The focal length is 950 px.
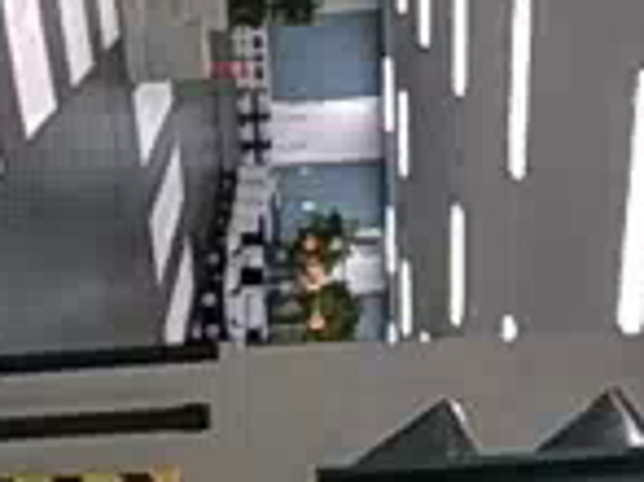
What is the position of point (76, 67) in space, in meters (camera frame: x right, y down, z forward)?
(-1.289, -0.904, 4.938)

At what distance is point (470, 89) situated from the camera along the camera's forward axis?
8242 mm

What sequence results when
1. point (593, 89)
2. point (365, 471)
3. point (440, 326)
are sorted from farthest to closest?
point (440, 326)
point (593, 89)
point (365, 471)

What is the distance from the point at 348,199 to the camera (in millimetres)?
15694

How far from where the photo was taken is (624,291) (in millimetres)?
4578

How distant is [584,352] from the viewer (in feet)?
10.200

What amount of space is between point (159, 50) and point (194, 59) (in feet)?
0.805

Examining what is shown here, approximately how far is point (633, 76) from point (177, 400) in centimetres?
269.5

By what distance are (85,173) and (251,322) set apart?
491.6 cm

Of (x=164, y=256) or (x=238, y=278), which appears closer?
(x=164, y=256)

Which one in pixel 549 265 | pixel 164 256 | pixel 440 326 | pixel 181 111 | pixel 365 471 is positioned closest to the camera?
pixel 365 471

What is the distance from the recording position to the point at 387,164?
1537.7 centimetres

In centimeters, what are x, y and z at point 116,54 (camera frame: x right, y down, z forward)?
(-132.1, -118.6, 604.0)

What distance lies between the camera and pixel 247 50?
1459.5cm

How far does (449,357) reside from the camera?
3.138 m

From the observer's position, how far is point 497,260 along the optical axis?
293.01 inches

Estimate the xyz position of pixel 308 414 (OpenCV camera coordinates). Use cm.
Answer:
(-4.4, 52.2, 284.7)

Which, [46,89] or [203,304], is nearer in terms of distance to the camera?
[46,89]

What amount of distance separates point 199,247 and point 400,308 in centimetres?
415.3

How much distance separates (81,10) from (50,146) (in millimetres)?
1106

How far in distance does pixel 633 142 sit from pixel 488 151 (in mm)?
3103

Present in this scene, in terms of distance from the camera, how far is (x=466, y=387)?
2955 millimetres

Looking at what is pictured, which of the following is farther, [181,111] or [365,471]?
[181,111]
